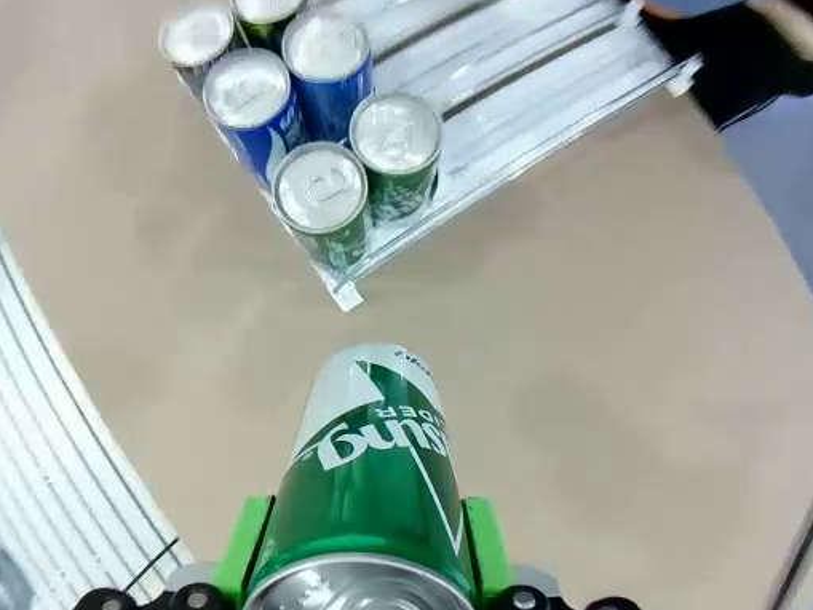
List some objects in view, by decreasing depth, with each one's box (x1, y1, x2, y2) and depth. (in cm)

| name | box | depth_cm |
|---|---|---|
| blue soda can | [203, 50, 307, 188] | 30.1 |
| blue soda can | [283, 8, 374, 142] | 30.0 |

